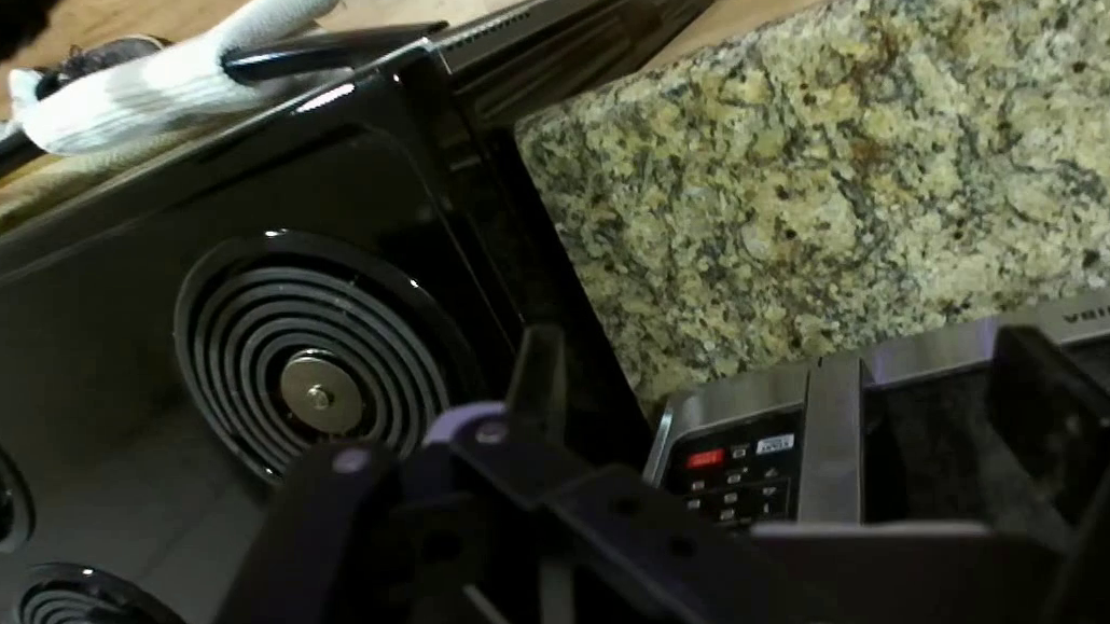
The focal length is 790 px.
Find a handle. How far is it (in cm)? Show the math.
Pixel: (833, 442)
Endpoints: (803, 437), (863, 437)
Size in the image = 863 − 803 = 60 px
Real size ≈ 2.6 cm
Distance = focal length × real size ÷ size in the image = 790 × 2.6 ÷ 60 = 34.2 cm
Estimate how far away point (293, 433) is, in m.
0.549
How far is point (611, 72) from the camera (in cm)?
70.8
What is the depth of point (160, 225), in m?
0.502
